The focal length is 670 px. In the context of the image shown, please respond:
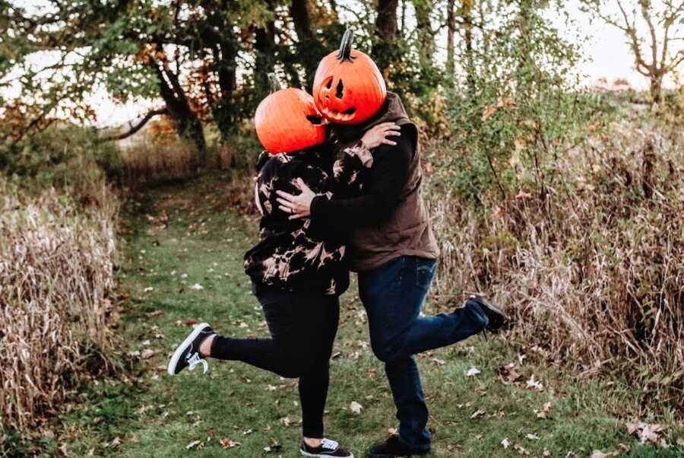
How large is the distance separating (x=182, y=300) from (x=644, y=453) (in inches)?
205

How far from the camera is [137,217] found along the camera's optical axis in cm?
1223

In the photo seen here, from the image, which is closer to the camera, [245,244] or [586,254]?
[586,254]

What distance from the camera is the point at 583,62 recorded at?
6230 millimetres

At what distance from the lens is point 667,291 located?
435 cm

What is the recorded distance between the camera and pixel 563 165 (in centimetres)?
595

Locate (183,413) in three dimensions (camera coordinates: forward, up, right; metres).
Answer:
(4.89, -1.35, -1.16)

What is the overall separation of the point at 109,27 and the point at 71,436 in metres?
7.59

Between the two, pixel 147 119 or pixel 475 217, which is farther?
pixel 147 119

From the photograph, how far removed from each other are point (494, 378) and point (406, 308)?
176cm

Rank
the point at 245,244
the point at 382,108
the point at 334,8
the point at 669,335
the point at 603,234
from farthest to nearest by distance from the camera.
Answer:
the point at 334,8, the point at 245,244, the point at 603,234, the point at 669,335, the point at 382,108

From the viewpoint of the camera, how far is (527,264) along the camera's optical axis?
5.48 meters

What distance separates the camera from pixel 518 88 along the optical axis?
6.22 meters

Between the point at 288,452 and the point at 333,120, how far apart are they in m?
2.11

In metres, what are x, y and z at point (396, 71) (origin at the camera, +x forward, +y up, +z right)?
(11.71, 2.75, 0.95)

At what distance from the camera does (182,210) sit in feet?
42.1

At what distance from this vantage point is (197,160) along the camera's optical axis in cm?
1519

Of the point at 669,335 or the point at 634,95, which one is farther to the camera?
the point at 634,95

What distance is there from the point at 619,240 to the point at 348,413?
237cm

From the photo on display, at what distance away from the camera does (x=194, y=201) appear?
13.2m

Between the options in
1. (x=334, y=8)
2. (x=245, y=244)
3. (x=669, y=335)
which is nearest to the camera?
(x=669, y=335)

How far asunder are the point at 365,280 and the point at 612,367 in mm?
2066

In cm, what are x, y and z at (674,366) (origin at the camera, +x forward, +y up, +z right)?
(409, -84, 203)
